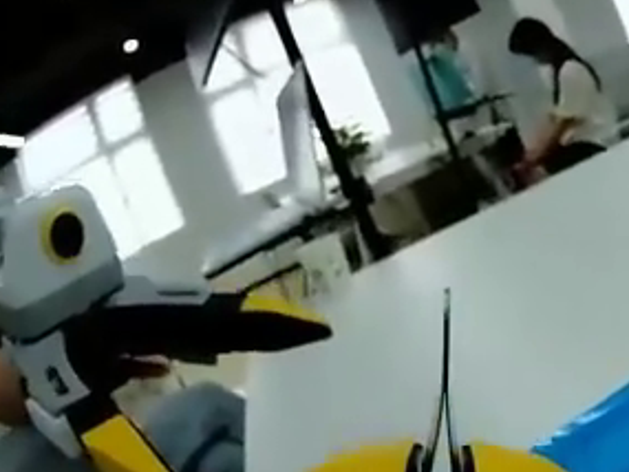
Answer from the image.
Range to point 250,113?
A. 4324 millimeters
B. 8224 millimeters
A.
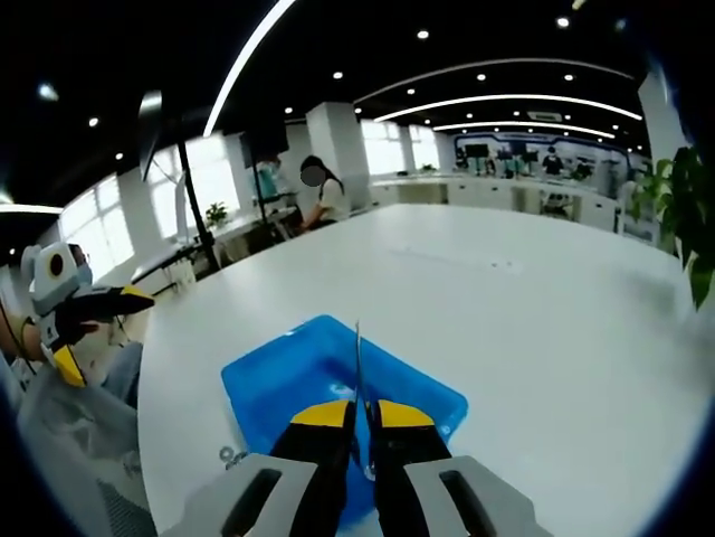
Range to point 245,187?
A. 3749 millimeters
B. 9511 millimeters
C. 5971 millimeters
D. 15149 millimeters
A.
